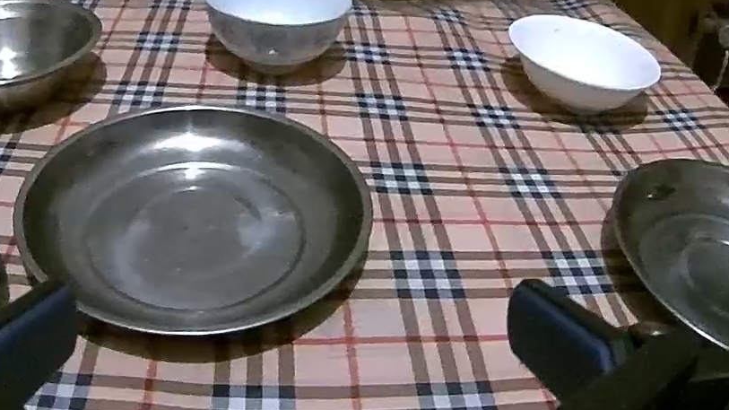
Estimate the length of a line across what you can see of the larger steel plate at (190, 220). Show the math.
Real span ≈ 21.6 cm
Edge pixels: (15, 220), (370, 220)
Apparent span = 370 − 15 = 355 px
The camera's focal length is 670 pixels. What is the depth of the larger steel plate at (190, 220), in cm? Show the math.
Distance from the camera = focal length × real span ÷ apparent span = 670 × 21.6 ÷ 355 = 40.8 cm
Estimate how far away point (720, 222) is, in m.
0.44
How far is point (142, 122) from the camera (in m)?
0.48
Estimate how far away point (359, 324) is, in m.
0.36
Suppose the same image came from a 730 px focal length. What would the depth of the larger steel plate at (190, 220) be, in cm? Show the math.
Distance from the camera = focal length × real span ÷ apparent span = 730 × 21.6 ÷ 355 = 44.4 cm
